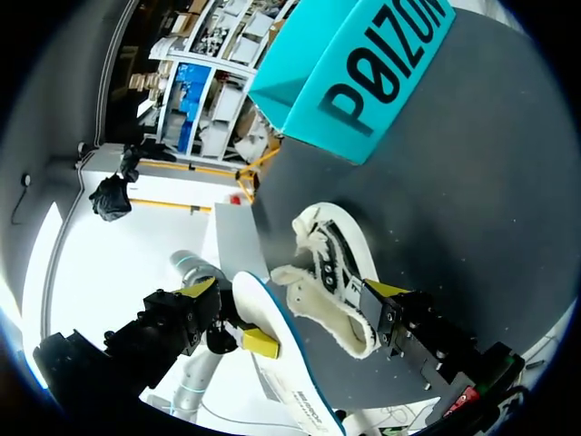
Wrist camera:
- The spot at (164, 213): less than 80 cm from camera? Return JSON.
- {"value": false}
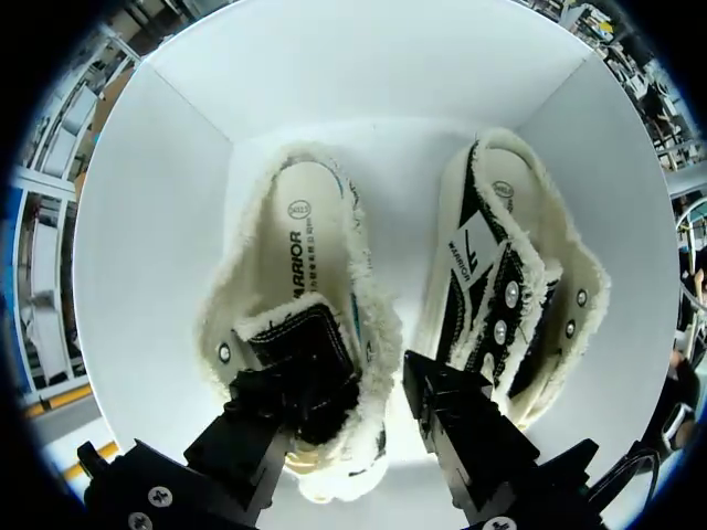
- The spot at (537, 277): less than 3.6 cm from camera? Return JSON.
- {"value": false}
